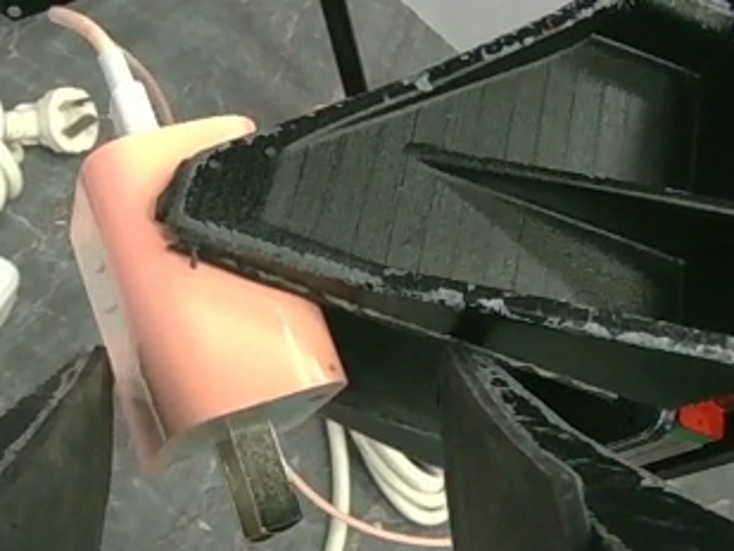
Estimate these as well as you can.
The camera's distance to the spot at (36, 86) comes out to 50 cm.
In this image, the depth of the spot at (535, 442) is roughly 11 cm.
The range from the camera to the spot at (576, 108) is 16 cm.
The segment joining the spot at (576, 108) and the spot at (198, 138) has a length of 6 cm.
Measured from the camera, the spot at (84, 404) is 12 cm away.
